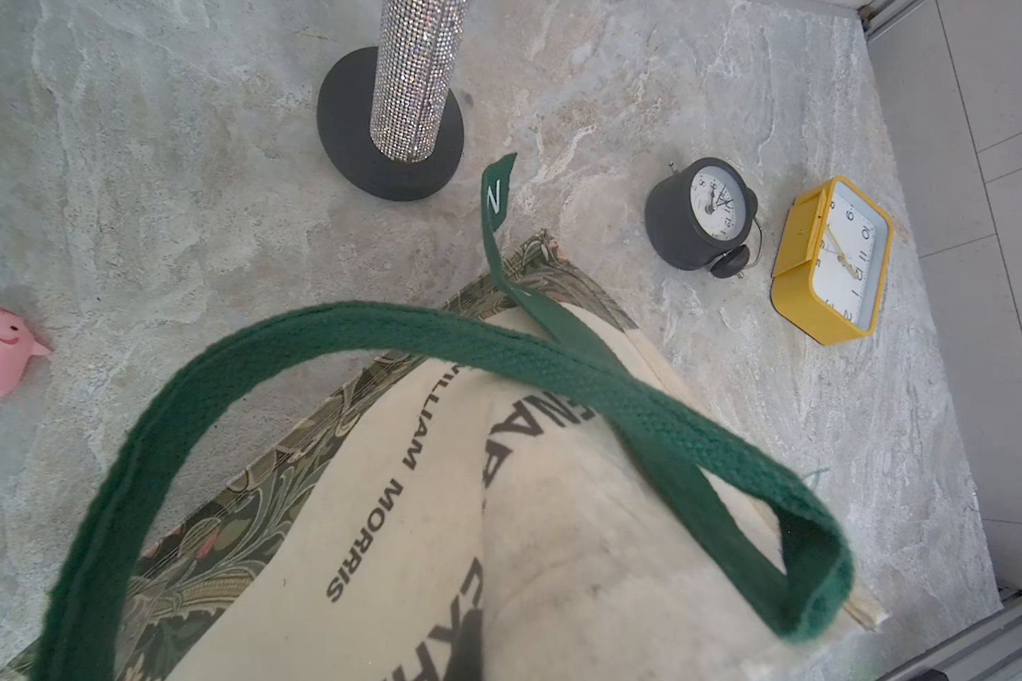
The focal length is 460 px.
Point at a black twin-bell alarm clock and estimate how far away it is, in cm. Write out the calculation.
Position in the image: (699, 214)
Endpoints: (645, 207), (753, 223)
Size in the image = √((753 − 645)² + (223 − 207)²) = 109 px
True size ≈ 9.5 cm
Depth = focal length × true size / size in the image = 460 × 9.5 / 109 = 40.1 cm
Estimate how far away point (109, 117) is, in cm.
29.9
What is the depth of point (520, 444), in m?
0.09
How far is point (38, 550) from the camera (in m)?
0.26
